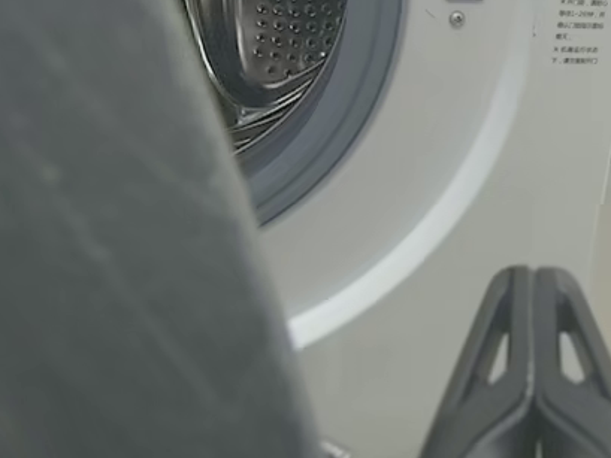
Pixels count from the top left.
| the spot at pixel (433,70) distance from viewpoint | 405 millimetres. |
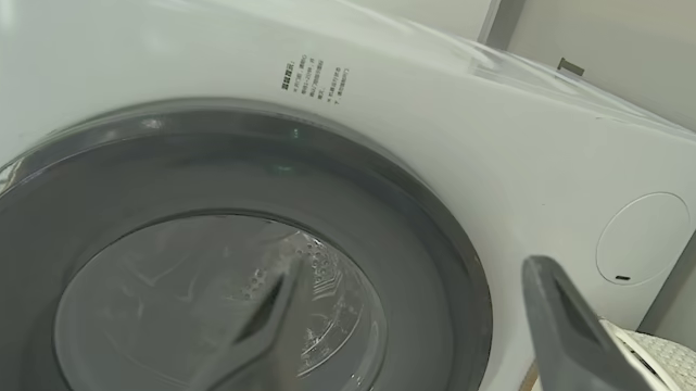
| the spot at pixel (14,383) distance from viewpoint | 459 millimetres. |
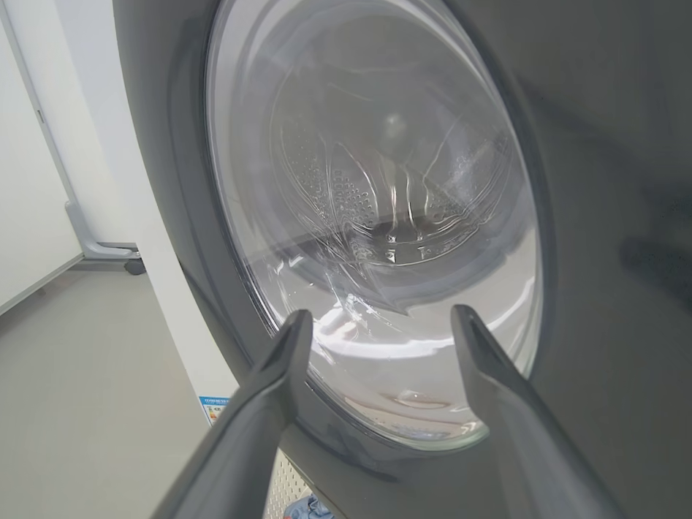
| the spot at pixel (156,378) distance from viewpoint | 754 millimetres. |
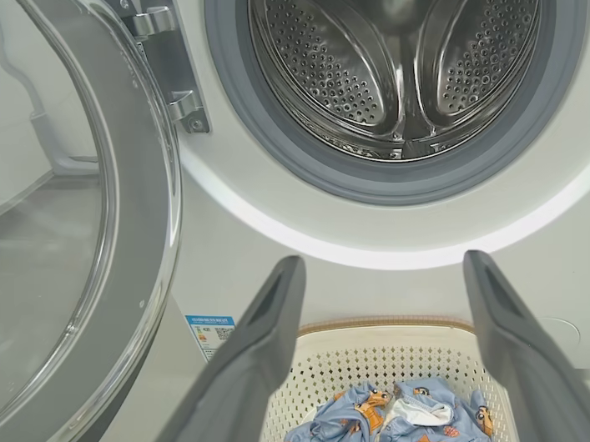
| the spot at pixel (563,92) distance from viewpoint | 339 millimetres. |
